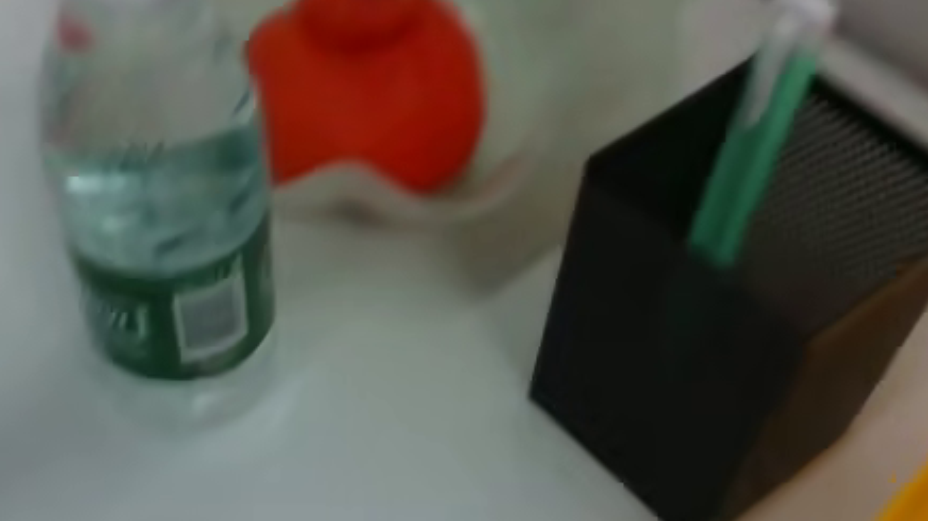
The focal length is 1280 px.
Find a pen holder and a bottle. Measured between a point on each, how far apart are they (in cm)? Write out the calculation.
Pen holder: pixel (701, 379), depth ≈ 33.2 cm
Bottle: pixel (152, 135), depth ≈ 31.3 cm
Difference across the image ≈ 15.1 cm
Depth difference = 33.2 - 31.3 = 1.9 cm
Total distance = sqrt(difference across the image^2 + depth difference^2) = sqrt(15.1^2 + 1.9^2) = 15.2 cm
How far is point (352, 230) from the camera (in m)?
0.454
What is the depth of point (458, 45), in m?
0.431
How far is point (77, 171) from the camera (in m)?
0.322
